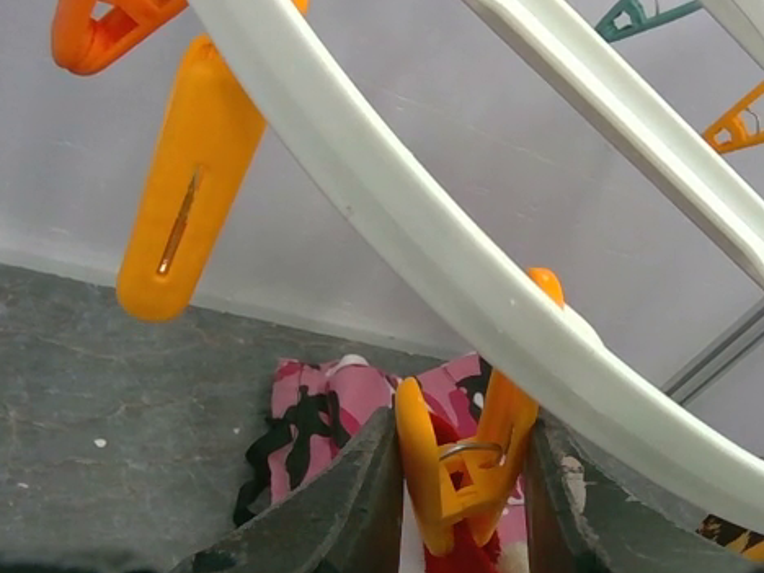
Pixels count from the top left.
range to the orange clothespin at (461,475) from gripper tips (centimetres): 2.0
